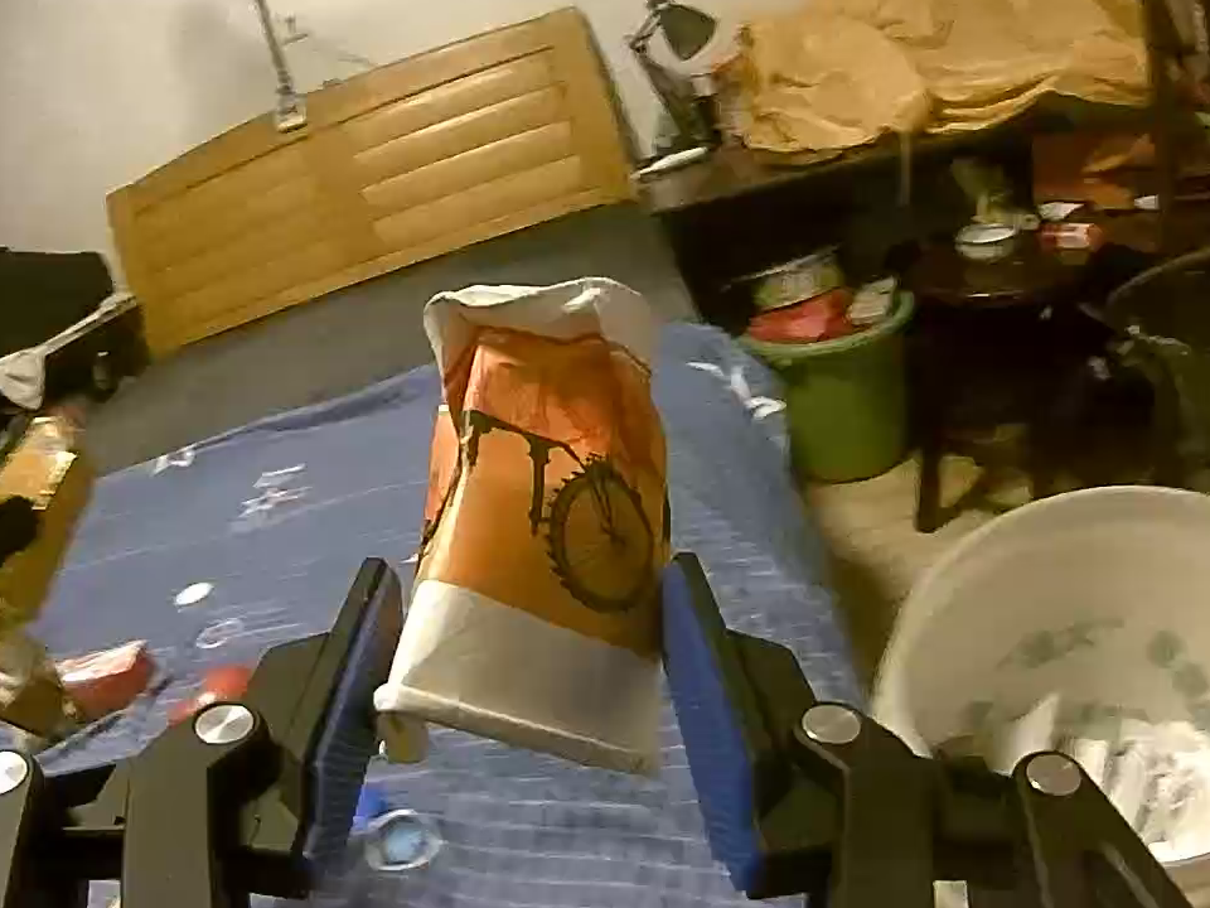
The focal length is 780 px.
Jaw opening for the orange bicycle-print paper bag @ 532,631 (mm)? I'd say 40 mm.
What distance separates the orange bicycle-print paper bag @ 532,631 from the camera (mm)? Looks like 108 mm.
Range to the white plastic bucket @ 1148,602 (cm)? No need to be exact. It's about 35 cm away.
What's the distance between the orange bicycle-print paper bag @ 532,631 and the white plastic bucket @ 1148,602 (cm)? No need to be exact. About 46 cm, straight-line.
